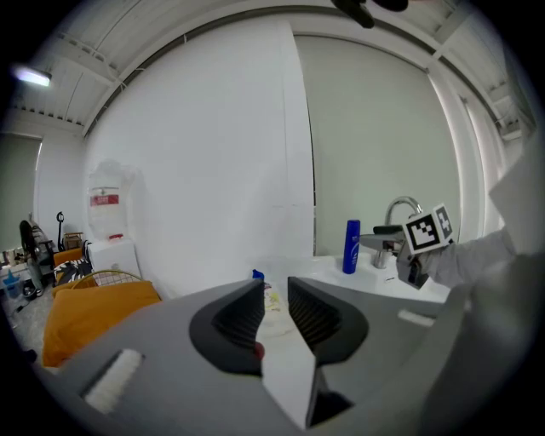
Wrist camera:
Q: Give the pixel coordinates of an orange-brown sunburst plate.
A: No orange-brown sunburst plate in view.
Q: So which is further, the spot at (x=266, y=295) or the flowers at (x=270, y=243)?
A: Not in this picture.
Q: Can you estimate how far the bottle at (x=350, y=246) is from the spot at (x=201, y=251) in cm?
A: 56.9 cm.
